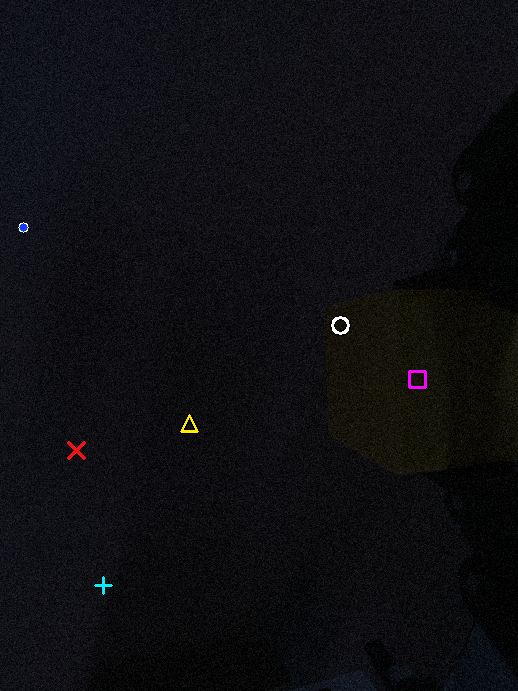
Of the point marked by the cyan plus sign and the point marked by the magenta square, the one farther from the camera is the point marked by the cyan plus sign.
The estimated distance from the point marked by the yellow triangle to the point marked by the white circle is 0.335 meters.
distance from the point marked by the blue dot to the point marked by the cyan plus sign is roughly 0.383 meters
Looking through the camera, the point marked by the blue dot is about 0.335 meters away.
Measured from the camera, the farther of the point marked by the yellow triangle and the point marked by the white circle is the point marked by the yellow triangle.
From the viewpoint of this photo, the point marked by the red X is 0.404 meters away.
